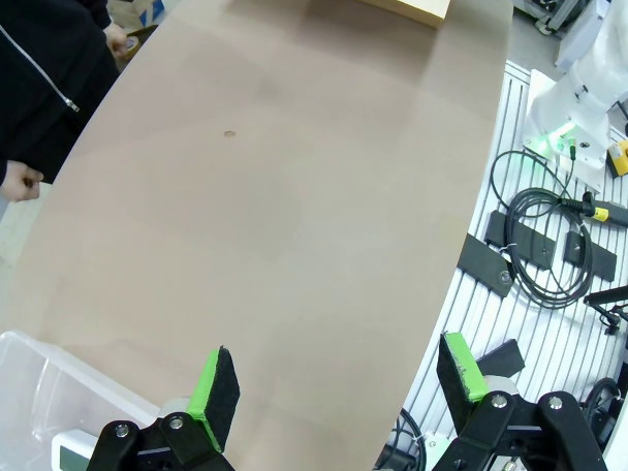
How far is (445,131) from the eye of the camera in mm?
519

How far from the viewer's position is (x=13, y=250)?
1231 millimetres

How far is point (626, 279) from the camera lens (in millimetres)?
614

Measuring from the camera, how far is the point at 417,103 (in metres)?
0.528

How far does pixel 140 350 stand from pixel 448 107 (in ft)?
1.839

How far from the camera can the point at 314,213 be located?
483 mm

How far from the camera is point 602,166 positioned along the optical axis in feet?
2.170

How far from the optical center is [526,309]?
60.5 centimetres

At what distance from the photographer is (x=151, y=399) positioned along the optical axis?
0.417m

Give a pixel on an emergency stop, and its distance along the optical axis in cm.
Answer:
(623, 156), 64.2 cm

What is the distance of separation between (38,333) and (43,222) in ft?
0.548

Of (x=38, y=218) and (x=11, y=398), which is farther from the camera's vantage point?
(x=38, y=218)

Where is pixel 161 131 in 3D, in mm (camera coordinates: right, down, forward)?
(-224, -153, 506)

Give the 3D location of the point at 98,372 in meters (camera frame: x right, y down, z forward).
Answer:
(-0.282, 0.178, 0.410)

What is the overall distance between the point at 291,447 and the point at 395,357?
0.565ft

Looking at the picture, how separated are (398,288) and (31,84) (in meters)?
0.651

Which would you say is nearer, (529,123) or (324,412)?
(324,412)

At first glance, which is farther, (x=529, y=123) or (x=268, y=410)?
(x=529, y=123)
